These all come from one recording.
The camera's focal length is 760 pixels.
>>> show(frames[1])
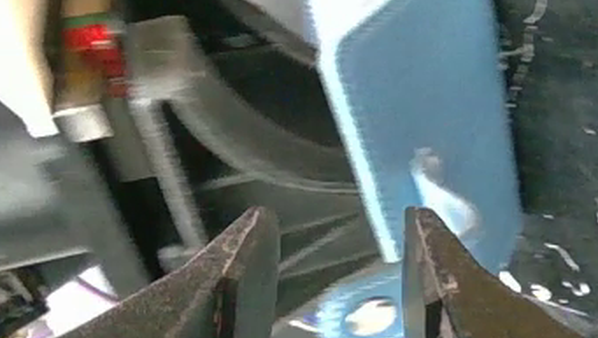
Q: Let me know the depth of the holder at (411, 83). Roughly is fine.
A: 0.19 metres
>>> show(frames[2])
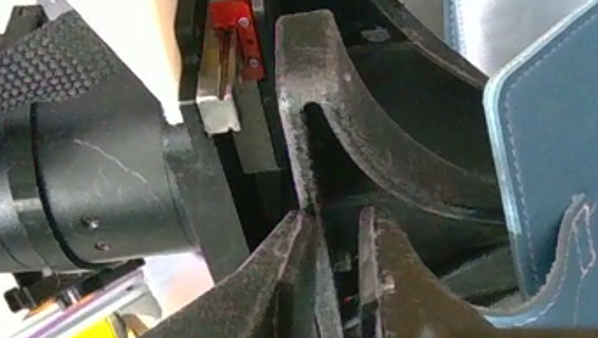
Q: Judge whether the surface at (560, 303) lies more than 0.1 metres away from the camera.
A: yes
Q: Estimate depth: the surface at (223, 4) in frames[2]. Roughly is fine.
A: 0.15 metres
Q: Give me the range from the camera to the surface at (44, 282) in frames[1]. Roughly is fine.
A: 0.48 metres
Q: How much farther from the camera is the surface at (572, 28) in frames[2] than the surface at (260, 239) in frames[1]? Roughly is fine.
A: 0.03 metres
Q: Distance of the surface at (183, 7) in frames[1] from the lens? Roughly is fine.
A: 0.20 metres
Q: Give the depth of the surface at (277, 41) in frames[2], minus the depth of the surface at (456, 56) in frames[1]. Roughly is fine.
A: -0.07 metres
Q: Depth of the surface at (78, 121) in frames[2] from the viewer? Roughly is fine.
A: 0.17 metres
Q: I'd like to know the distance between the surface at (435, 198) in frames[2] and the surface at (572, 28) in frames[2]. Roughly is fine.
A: 0.05 metres
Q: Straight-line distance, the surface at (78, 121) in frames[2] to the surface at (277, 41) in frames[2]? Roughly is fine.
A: 0.05 metres
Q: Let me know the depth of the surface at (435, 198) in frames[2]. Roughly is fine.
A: 0.16 metres
